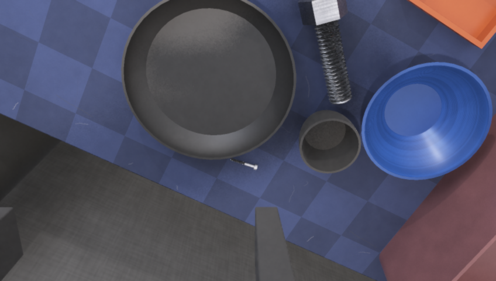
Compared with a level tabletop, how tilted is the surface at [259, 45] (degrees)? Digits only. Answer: 0
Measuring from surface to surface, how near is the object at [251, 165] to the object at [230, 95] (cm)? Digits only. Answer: 1.9
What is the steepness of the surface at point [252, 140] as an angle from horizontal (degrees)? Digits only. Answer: 58
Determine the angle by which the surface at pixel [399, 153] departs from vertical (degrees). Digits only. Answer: 41
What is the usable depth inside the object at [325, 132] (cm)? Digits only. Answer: 3.2
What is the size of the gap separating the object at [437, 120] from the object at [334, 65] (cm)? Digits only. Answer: 1.6
